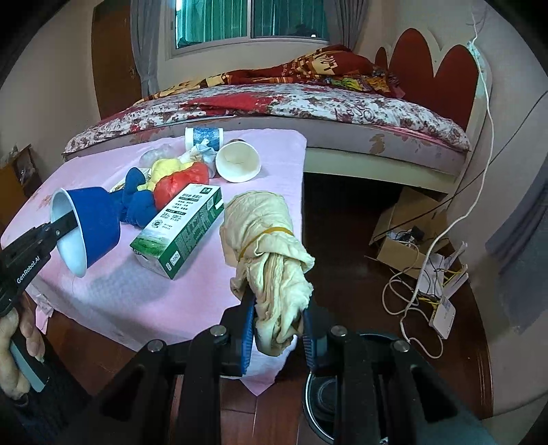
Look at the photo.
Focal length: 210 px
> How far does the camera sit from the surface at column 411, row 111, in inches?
It's 20.8 in away.
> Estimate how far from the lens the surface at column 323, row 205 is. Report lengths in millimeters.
I'd say 1015 mm.
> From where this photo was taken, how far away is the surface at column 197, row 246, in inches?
Depth: 9.5 in.
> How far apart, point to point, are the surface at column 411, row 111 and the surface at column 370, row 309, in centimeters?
Around 71.5 cm.
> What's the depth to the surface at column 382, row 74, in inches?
I'd estimate 37.3 in.
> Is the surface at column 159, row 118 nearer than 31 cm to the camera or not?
no
